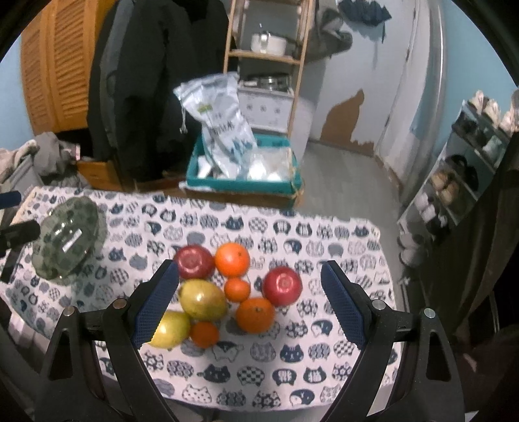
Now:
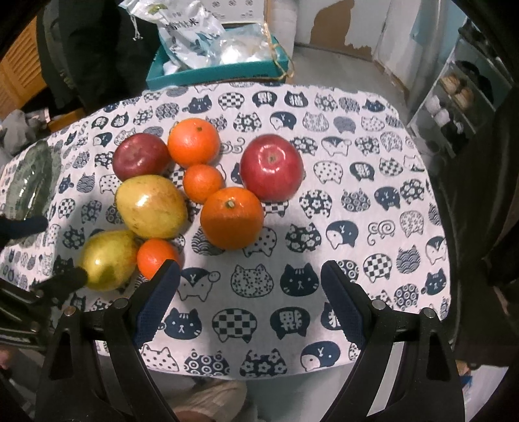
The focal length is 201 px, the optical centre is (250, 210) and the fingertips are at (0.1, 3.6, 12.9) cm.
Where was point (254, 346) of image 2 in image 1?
[262, 389]
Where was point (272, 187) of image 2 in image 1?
[282, 300]
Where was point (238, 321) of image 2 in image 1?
[253, 374]
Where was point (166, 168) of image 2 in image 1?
[210, 273]
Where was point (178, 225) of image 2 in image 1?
[221, 315]
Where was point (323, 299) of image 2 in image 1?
[306, 365]
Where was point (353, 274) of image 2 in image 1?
[326, 352]
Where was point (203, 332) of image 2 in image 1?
[231, 379]
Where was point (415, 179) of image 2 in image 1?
[379, 290]
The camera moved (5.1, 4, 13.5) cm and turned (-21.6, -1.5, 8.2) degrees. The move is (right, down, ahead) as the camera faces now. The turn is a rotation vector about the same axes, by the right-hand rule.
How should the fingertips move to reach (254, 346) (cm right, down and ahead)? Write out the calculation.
In image 1: (262, 389)
Lens distortion: too large to triangulate
Estimated depth: about 15.0 cm
Right of the camera: about 0.3 cm
Down from the camera: about 12.3 cm
Offset = (right, down, depth) - fingertips = (0.3, 12.3, 15.0) - (0.1, 3.6, 12.9) = (0.2, 8.7, 2.1) cm
Between the fingers? no
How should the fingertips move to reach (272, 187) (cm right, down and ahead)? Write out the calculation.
In image 1: (282, 300)
Lens distortion: too large to triangulate
Estimated depth: about 19.6 cm
Right of the camera = (x - centre x) * depth / focal length = (272 - 250) * 19.6 / 201 = 2.1 cm
Down from the camera = (y - centre y) * depth / focal length = (187 - 210) * 19.6 / 201 = -2.2 cm
Offset = (right, down, depth) - fingertips = (2.1, -2.2, 19.6) - (0.1, 3.6, 12.9) = (2.0, -5.8, 6.7) cm
Between the fingers? no
